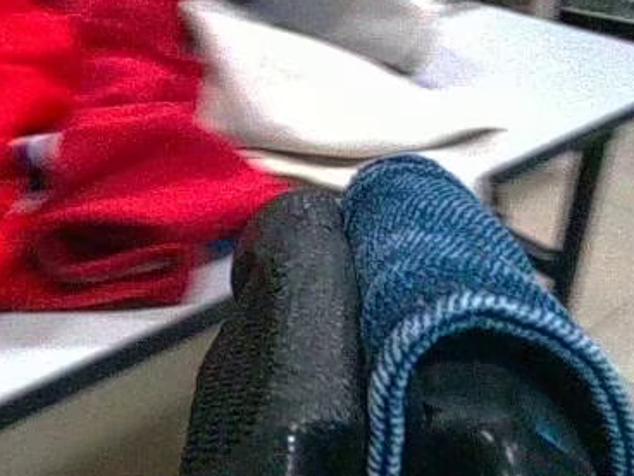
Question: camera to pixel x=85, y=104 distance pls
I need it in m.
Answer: About 0.376 m

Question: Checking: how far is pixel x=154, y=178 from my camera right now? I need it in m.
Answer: About 0.325 m

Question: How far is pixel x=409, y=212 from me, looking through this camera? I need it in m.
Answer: About 0.078 m

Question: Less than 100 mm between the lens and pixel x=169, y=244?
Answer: No

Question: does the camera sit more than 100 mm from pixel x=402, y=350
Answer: No

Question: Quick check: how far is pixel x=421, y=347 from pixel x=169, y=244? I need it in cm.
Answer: About 25.6 cm

